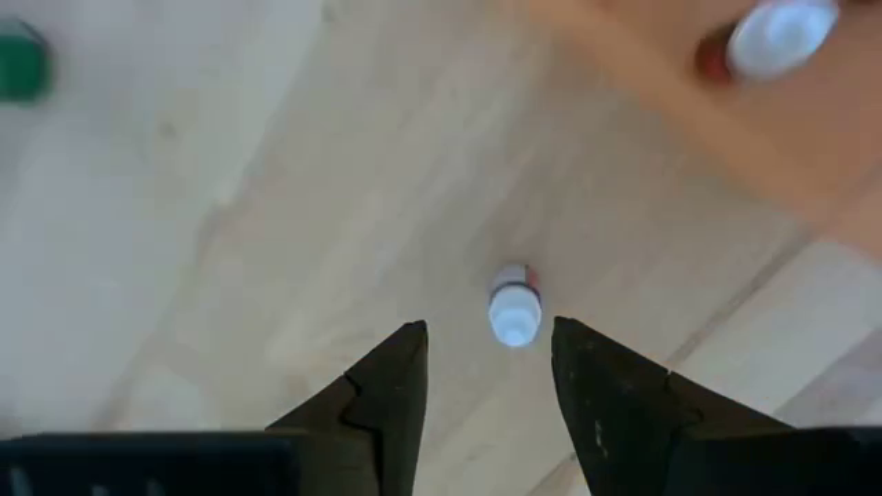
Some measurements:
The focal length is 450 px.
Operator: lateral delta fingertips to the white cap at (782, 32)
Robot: Best guess: 9.8 cm to the right.
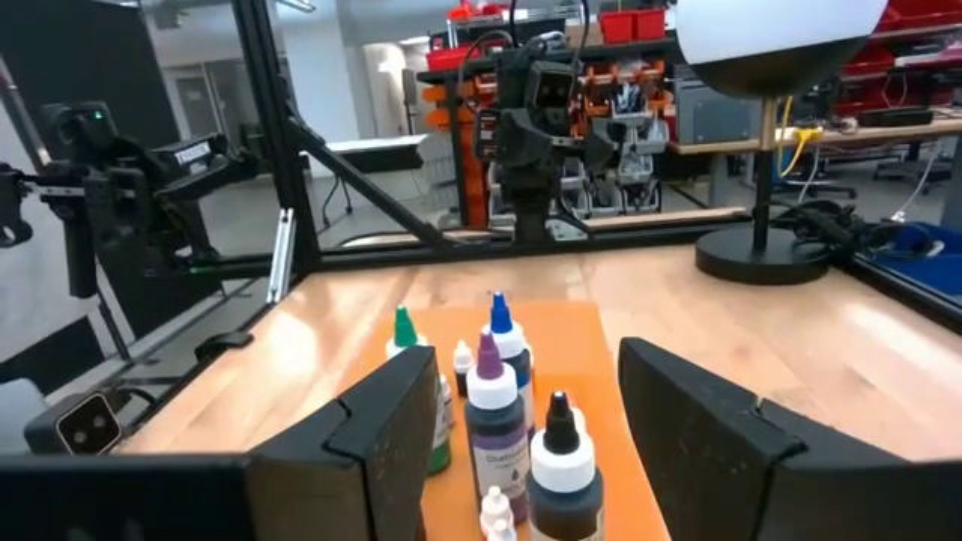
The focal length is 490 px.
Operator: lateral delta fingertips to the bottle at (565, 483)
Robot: Best guess: 2.5 cm to the right.
